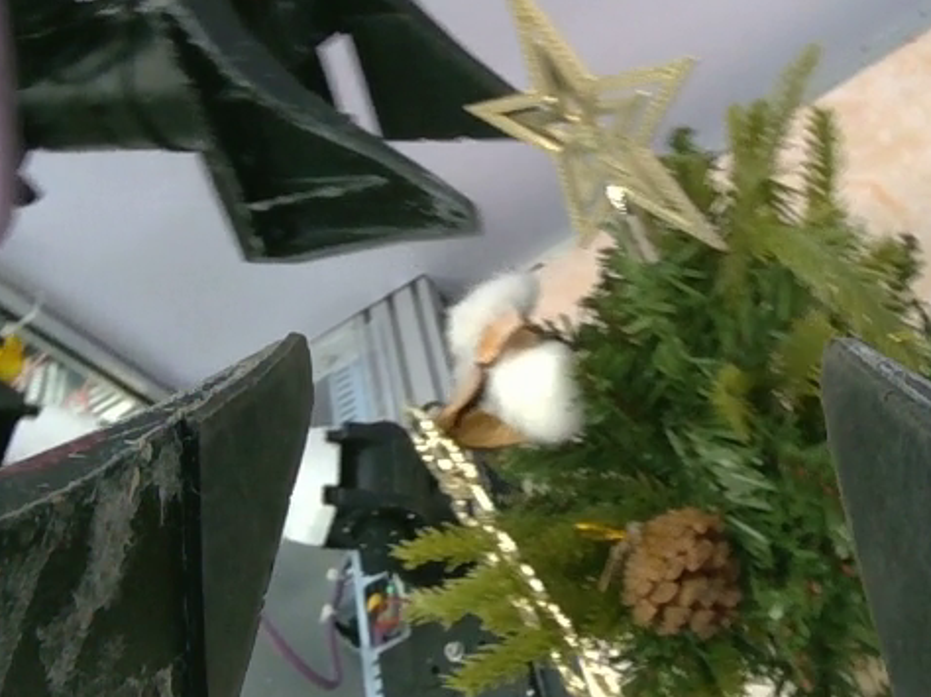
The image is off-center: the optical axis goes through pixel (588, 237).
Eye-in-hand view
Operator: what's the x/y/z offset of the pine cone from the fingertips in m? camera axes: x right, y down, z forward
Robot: (0.032, 0.084, 0.100)
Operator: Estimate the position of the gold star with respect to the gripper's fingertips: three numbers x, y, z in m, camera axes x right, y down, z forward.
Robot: (0.005, -0.054, 0.089)
